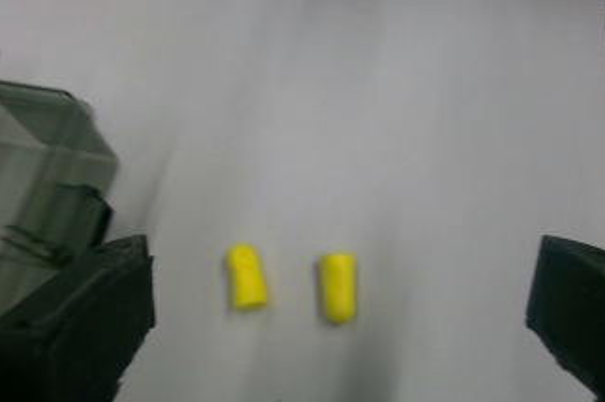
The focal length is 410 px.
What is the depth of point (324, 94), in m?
0.188
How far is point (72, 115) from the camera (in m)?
0.132
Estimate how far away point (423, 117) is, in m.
0.185
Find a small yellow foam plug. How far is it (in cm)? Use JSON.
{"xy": [250, 295], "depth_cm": 14.3}
